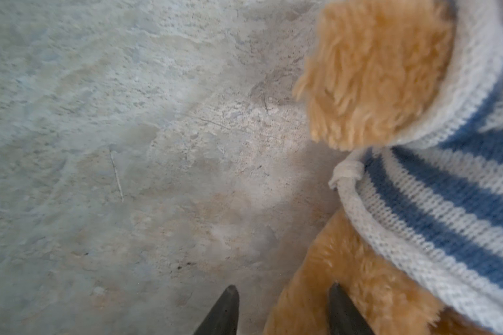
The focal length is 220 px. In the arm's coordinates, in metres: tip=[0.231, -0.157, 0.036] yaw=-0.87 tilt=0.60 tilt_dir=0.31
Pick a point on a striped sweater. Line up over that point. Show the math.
Striped sweater: at (477, 203)
Going straight down, the gripper lands at: (265, 270)
Offset right in the image: about 0.046 m
Offset up in the image: about 0.039 m
Image right, in the arm's axes = (cos(yaw), sin(yaw)) = (cos(-0.87), sin(-0.87)) = (0.645, -0.764)
Image up, in the arm's axes = (-sin(yaw), cos(yaw)) = (0.764, 0.645)
Move = offset right * image right + offset up * image up = 0.046 * (0.645, -0.764) + 0.039 * (0.764, 0.645) = (0.059, -0.010) m
Target = tip + move = (0.231, -0.157) + (0.059, -0.010) = (0.290, -0.167) m
Length of the move = sqrt(0.059^2 + (-0.010)^2) = 0.060 m
Lined up to begin with (within 0.02 m)? 0.060 >= 0.02, so no
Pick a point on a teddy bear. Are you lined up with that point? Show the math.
Teddy bear: at (453, 83)
Going straight down, the gripper lands at: (265, 270)
Offset right in the image: about 0.033 m
Offset up in the image: about 0.069 m
Image right, in the arm's axes = (cos(yaw), sin(yaw)) = (cos(-0.87), sin(-0.87)) = (0.645, -0.764)
Image up, in the arm's axes = (-sin(yaw), cos(yaw)) = (0.764, 0.645)
Move = offset right * image right + offset up * image up = 0.033 * (0.645, -0.764) + 0.069 * (0.764, 0.645) = (0.074, 0.019) m
Target = tip + move = (0.231, -0.157) + (0.074, 0.019) = (0.305, -0.138) m
Length of the move = sqrt(0.074^2 + 0.019^2) = 0.076 m
Lined up (within 0.02 m)? 0.076 >= 0.02, so no
